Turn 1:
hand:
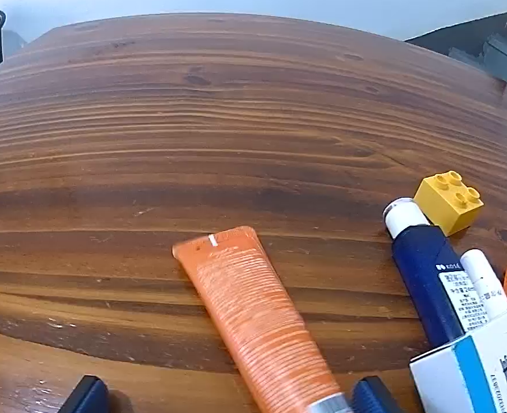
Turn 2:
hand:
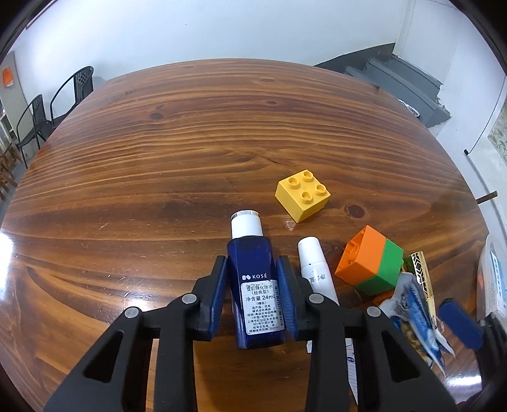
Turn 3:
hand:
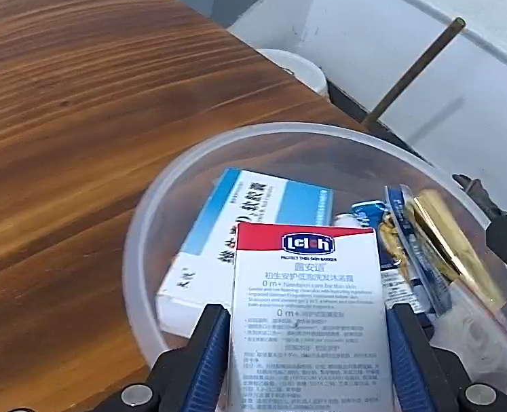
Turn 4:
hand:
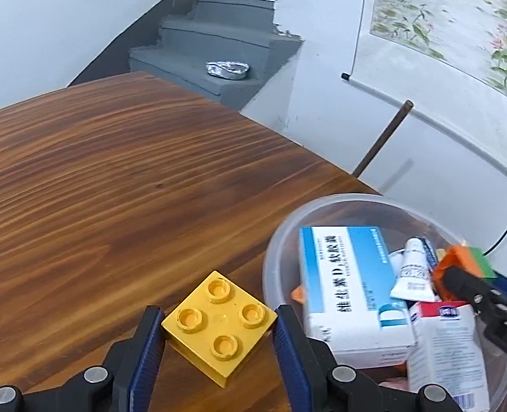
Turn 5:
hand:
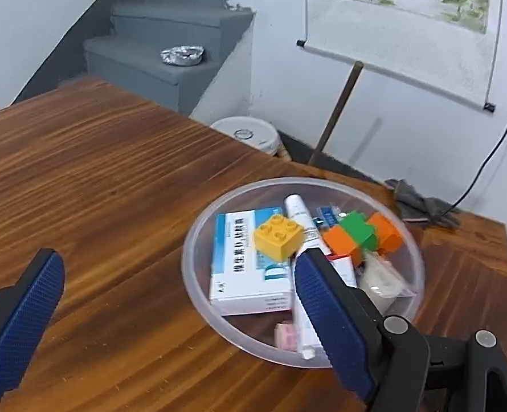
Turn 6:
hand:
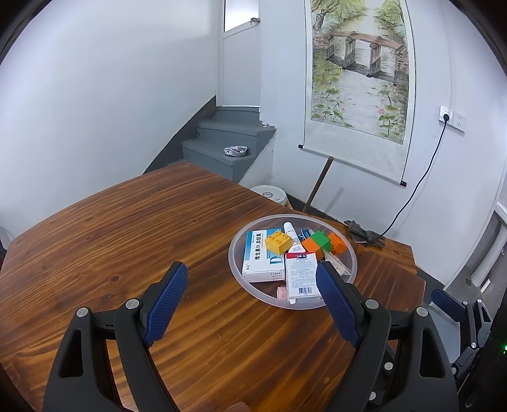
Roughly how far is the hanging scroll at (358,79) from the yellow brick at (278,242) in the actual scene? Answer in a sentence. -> The distance from the hanging scroll at (358,79) to the yellow brick at (278,242) is 1150 mm.
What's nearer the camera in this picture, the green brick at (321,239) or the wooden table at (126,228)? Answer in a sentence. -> Looking at the green brick at (321,239) and the wooden table at (126,228), what sits nearer the lens is the green brick.
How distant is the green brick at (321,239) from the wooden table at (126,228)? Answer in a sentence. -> Measured point to point, the wooden table at (126,228) and the green brick at (321,239) are 454 mm apart.
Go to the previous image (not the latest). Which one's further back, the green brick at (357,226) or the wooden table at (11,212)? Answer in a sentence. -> Of the green brick at (357,226) and the wooden table at (11,212), the one farther from the camera is the wooden table.
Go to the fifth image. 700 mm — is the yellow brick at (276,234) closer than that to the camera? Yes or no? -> yes
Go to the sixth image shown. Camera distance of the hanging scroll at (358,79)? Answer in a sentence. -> The camera is separated from the hanging scroll at (358,79) by 823 mm.
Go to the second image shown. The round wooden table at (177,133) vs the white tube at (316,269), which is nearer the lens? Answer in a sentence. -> When the round wooden table at (177,133) and the white tube at (316,269) are compared by distance to the camera, the closer is the white tube.
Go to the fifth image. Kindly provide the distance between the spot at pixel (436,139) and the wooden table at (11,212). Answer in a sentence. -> The spot at pixel (436,139) and the wooden table at (11,212) sit about 1248 mm from each other.
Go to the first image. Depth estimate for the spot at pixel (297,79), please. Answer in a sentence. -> As far as I can tell, the spot at pixel (297,79) is 338 mm from the camera.
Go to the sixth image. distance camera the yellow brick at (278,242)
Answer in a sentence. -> As far as I can tell, the yellow brick at (278,242) is 298 mm from the camera.
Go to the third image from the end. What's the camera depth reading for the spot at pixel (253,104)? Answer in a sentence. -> The scene depth at the spot at pixel (253,104) is 1384 mm.
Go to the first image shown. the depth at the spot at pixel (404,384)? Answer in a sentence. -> As far as I can tell, the spot at pixel (404,384) is 121 mm from the camera.
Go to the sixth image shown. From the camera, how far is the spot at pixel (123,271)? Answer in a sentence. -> The z-distance from the camera to the spot at pixel (123,271) is 314 mm.
